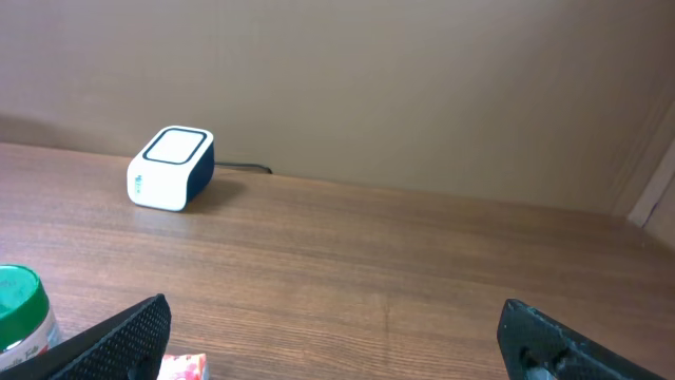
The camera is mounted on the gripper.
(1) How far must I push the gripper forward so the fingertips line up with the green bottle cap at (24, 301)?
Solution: about 9.1 cm
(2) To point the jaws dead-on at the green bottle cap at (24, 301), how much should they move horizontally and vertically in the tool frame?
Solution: 19.5 cm left; 8.1 cm down
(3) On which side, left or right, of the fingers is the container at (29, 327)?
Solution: left
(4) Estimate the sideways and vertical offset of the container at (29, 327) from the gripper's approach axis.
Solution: 19.4 cm left; 9.8 cm down
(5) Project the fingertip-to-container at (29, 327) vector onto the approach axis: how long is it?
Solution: about 8.6 cm
